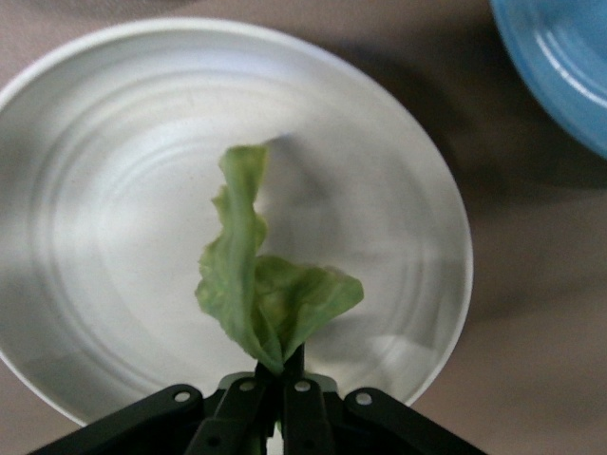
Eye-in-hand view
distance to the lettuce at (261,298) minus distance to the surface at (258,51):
23 mm.
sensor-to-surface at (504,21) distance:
102 mm.
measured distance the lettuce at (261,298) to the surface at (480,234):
98 mm.
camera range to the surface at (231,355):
182 mm.
